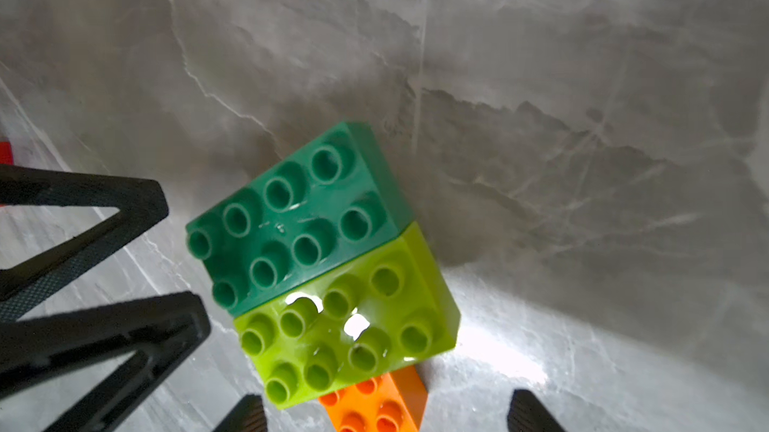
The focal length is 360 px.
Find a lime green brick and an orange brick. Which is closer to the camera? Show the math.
Lime green brick: pixel (367, 319), depth ≈ 10.1 cm
Orange brick: pixel (377, 408), depth ≈ 12.8 cm
Depths: 10.1 < 12.8
Answer: lime green brick
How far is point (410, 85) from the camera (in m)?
0.12
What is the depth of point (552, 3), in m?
0.11
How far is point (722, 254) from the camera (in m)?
0.11
